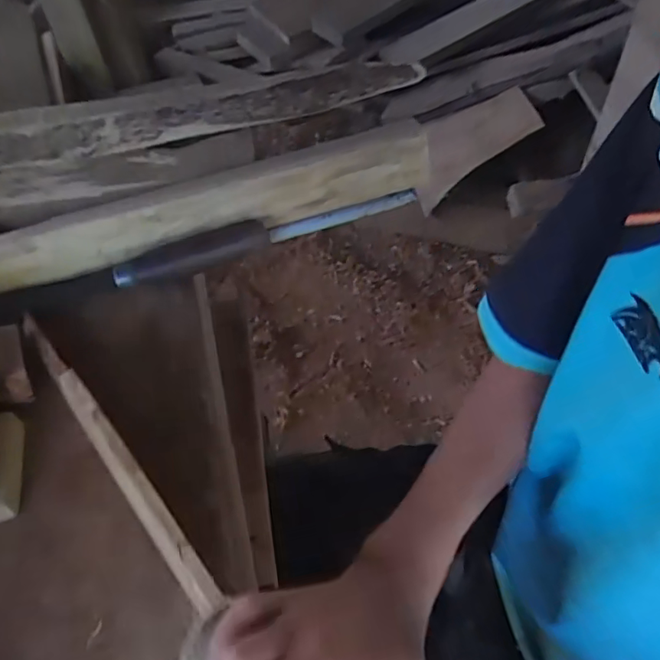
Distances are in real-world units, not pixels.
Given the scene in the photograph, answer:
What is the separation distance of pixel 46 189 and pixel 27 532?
29.8cm

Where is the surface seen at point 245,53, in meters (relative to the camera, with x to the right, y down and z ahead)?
(-0.318, -1.041, 1.991)

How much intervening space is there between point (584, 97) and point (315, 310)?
979 mm

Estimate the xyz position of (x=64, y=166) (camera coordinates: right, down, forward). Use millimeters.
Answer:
(-246, -152, 499)

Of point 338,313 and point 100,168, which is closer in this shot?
point 100,168

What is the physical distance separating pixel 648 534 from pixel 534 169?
1.50m

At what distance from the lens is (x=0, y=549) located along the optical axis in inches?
13.13

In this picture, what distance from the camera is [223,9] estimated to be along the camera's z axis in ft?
6.99

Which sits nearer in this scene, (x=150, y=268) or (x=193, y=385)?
(x=193, y=385)

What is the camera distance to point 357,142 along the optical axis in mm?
495

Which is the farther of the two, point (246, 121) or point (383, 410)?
point (383, 410)

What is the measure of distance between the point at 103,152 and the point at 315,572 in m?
0.43

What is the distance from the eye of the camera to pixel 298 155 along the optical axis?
18.85 inches

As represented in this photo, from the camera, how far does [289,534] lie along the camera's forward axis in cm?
50.0

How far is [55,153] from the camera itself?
0.50 meters

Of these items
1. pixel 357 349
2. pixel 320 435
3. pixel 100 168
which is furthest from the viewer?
pixel 357 349

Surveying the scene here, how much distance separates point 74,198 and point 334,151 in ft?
0.78

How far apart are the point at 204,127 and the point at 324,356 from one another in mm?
846

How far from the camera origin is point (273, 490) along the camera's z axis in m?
0.53

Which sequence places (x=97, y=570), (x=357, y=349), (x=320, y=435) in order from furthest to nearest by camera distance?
(x=357, y=349) > (x=320, y=435) > (x=97, y=570)

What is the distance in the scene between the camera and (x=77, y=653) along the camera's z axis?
30.3cm

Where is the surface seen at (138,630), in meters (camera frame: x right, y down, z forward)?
(-0.108, 0.169, 0.308)

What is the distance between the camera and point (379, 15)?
1789 mm
